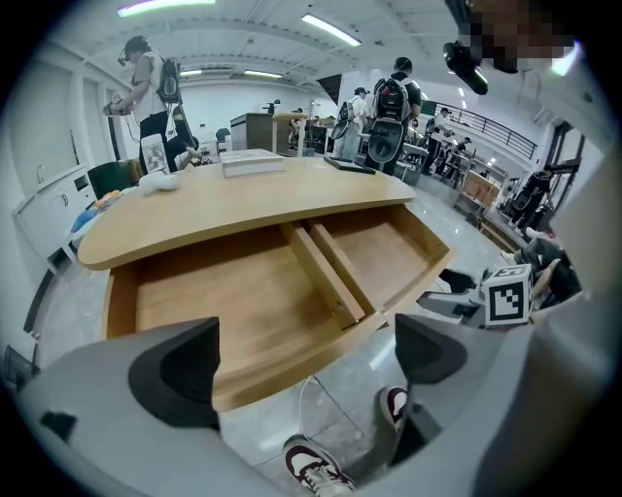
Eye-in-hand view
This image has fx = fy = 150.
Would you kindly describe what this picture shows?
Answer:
A fisheye view from a gripper shows a light wooden desk with its drawer compartments open and empty, in a large bright room where several people wearing backpacks are standing or working.
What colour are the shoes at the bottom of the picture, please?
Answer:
The shoes are white and dark red.
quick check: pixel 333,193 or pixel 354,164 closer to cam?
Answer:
pixel 333,193
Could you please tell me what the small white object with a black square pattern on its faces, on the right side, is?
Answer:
It is a cube with a black-and-white fiducial marker on it.
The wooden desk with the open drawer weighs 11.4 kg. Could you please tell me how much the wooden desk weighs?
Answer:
11.4 kg
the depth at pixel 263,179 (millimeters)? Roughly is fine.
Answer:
319 mm
